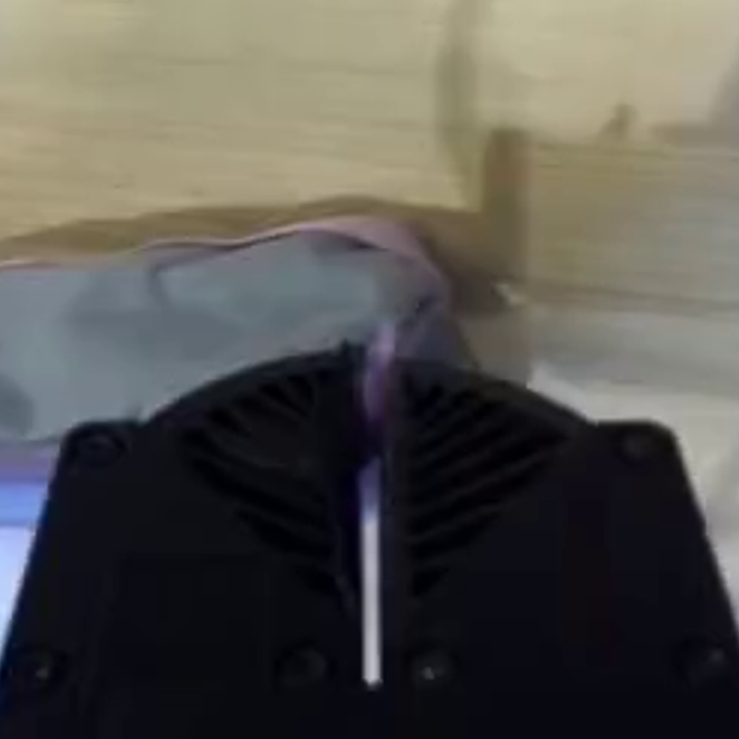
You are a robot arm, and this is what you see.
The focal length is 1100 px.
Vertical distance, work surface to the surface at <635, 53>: 0.0 in
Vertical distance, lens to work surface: 11.1 in
